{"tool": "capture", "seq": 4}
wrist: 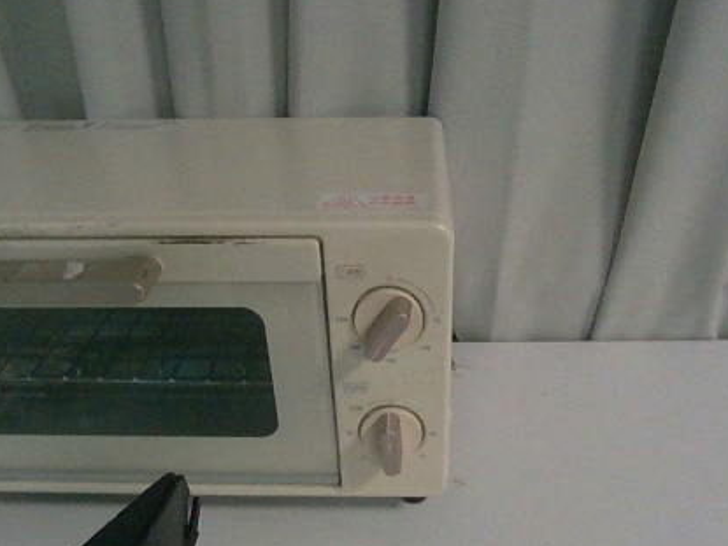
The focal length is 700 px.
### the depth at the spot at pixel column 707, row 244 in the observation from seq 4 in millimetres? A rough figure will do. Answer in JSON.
{"value_mm": 557}

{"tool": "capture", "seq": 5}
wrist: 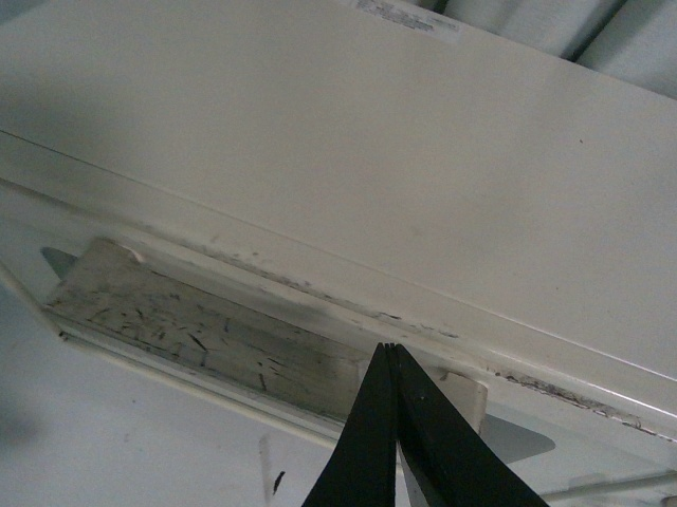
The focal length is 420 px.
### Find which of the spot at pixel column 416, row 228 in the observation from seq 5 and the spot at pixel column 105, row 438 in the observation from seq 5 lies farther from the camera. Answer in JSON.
{"value": "spot at pixel column 105, row 438 in the observation from seq 5"}

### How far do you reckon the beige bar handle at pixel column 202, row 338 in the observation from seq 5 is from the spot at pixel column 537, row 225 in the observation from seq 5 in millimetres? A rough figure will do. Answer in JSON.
{"value_mm": 122}

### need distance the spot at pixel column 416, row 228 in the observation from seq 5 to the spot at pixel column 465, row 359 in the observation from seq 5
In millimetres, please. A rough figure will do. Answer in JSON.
{"value_mm": 45}

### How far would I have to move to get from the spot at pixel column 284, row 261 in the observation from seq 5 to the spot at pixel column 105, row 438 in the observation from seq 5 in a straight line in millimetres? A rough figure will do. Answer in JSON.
{"value_mm": 228}

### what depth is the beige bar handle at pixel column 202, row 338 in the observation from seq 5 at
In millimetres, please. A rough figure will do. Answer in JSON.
{"value_mm": 123}

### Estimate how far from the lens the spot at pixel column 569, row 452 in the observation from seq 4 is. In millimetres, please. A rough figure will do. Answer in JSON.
{"value_mm": 491}

